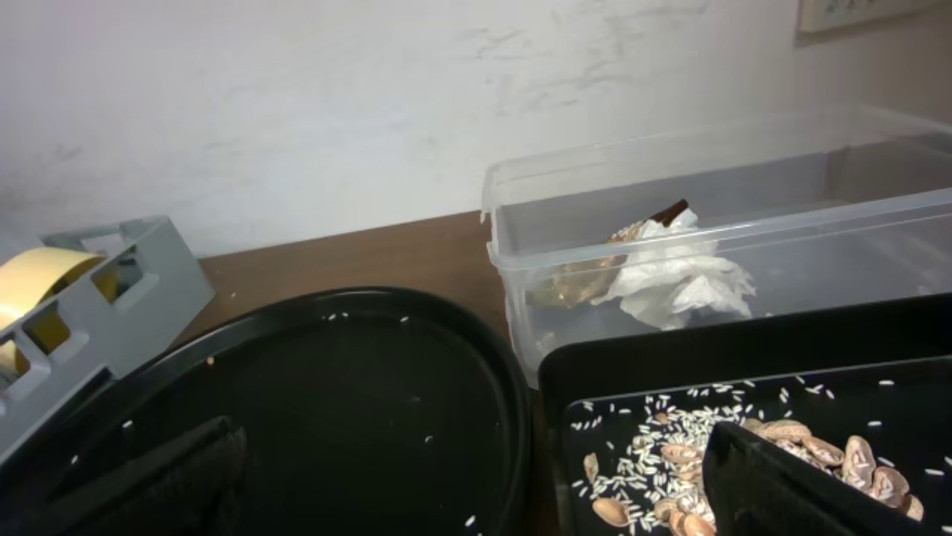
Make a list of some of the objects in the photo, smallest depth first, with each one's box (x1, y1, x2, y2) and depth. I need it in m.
- pistachio shell: [869, 468, 909, 508]; 0.228 m
- pistachio shell: [842, 436, 876, 491]; 0.241 m
- pistachio shell: [653, 499, 678, 523]; 0.242 m
- pistachio shell: [802, 436, 845, 466]; 0.245 m
- pistachio shell: [592, 499, 629, 527]; 0.246 m
- pistachio shell: [756, 420, 811, 442]; 0.260 m
- pistachio shell: [662, 444, 702, 465]; 0.267 m
- pistachio shell: [583, 453, 598, 484]; 0.274 m
- crumpled white tissue: [592, 210, 756, 331]; 0.285 m
- black rectangular tray: [540, 295, 952, 536]; 0.289 m
- black round tray: [0, 287, 531, 536]; 0.345 m
- clear plastic container: [483, 107, 952, 387]; 0.448 m
- gray plastic basket: [0, 216, 214, 463]; 0.500 m

